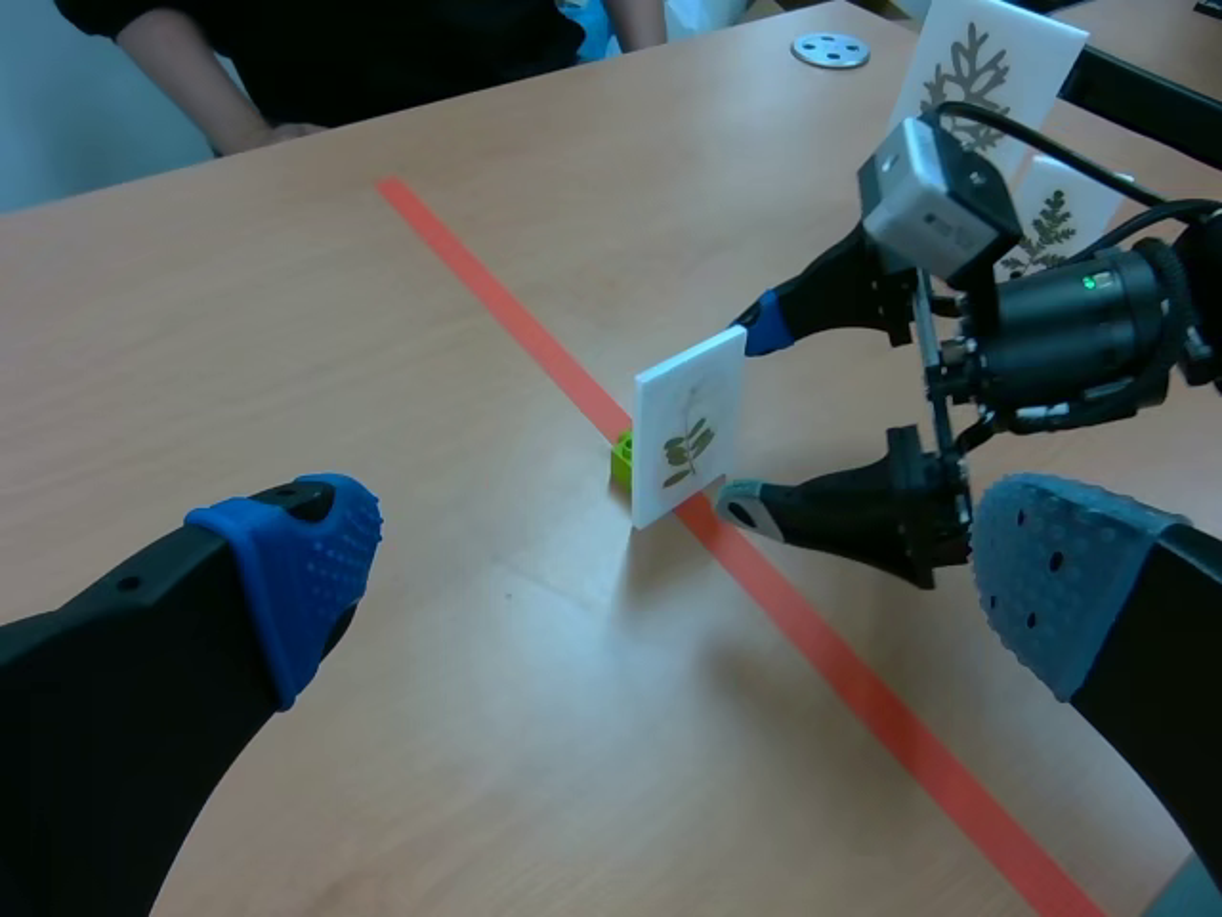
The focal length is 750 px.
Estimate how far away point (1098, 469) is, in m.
0.41
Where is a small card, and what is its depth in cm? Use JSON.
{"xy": [690, 400], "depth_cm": 32.3}
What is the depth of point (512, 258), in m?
0.50
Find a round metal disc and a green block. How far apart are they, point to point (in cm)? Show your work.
Round metal disc: pixel (821, 48), depth ≈ 73.6 cm
Green block: pixel (617, 467), depth ≈ 37.9 cm
Offset across the image ≈ 46.4 cm
Depth offset = 73.6 - 37.9 = 35.7 cm
Total distance = sqrt(offset across the image^2 + depth offset^2) = sqrt(46.4^2 + 35.7^2) = 58.5 cm
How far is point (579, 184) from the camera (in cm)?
56.0
